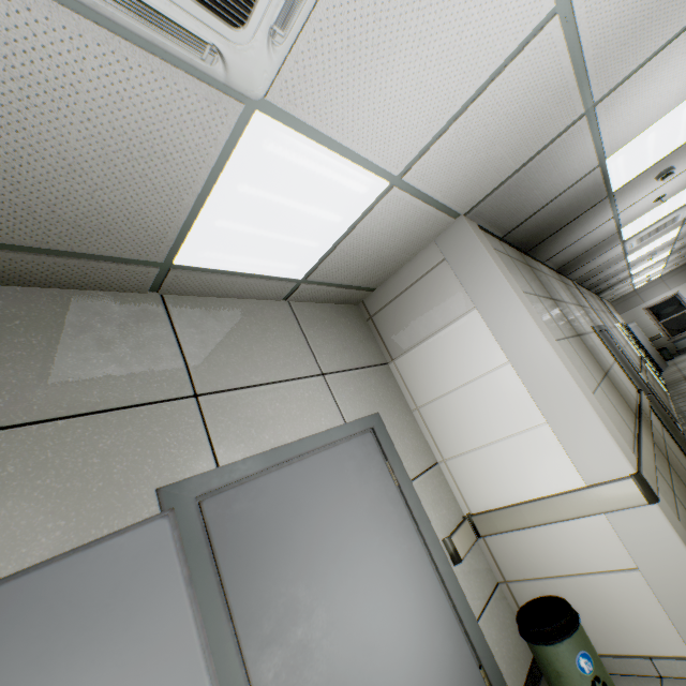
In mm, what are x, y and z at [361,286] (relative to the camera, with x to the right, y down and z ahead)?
(175, -524, 3193)

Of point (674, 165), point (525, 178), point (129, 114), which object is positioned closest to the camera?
point (129, 114)

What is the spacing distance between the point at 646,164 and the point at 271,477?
454 cm

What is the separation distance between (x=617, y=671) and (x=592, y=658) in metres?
0.48

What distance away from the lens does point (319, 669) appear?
1603mm

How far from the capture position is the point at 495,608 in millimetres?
2598

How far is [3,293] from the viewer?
5.13ft

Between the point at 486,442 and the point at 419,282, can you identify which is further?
the point at 419,282

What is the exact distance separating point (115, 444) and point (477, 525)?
267cm

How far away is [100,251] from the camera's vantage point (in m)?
1.63

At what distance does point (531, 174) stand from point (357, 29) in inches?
78.9

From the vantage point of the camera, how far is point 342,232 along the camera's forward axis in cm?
230

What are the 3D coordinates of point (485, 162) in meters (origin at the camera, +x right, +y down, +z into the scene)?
(0.94, -1.20, 2.28)

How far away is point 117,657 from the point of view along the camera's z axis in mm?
1022

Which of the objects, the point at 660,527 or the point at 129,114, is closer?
the point at 129,114

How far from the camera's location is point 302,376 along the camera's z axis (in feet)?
8.27

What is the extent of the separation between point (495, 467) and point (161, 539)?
2.42 meters

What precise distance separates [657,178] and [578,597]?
4.31 m

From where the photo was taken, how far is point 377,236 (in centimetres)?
254

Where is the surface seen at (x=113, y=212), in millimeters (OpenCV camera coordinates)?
(-994, -563, 1482)

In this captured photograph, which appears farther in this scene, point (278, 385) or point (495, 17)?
point (278, 385)

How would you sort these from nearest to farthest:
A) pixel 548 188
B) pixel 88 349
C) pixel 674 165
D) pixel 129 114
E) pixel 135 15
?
1. pixel 135 15
2. pixel 129 114
3. pixel 88 349
4. pixel 548 188
5. pixel 674 165

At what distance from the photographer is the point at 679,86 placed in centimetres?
243
